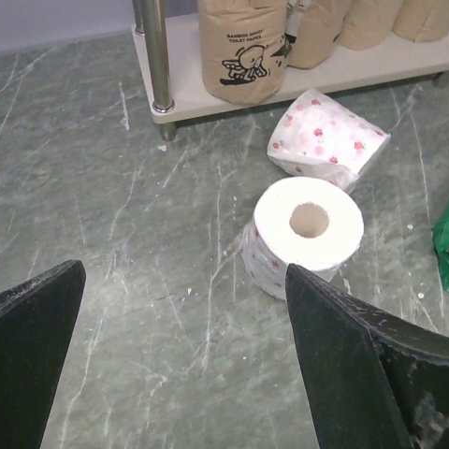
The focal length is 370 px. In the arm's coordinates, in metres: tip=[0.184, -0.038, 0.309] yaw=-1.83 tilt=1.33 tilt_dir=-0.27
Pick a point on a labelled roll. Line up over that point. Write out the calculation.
Labelled roll: at (306, 224)
Where the gripper would land: (196, 360)
Error right in the image ≈ 0.112 m
Error up in the image ≈ 0.124 m
Image right, in the arm's axes = (cos(yaw), sin(yaw)) = (cos(-1.83), sin(-1.83)) = (-0.256, -0.967)
Image up, in the arm's axes = (-sin(yaw), cos(yaw)) = (0.967, -0.256)
Move = error right × image right + error up × image up = 0.112 × (-0.256, -0.967) + 0.124 × (0.967, -0.256) = (0.091, -0.140) m
Goal = tip + move = (0.184, -0.038) + (0.091, -0.140) = (0.275, -0.178) m
Distance to move = √(0.091² + (-0.140)²) = 0.167 m
Lined up before the move (within 0.02 m)? 0.167 ≥ 0.02, so no
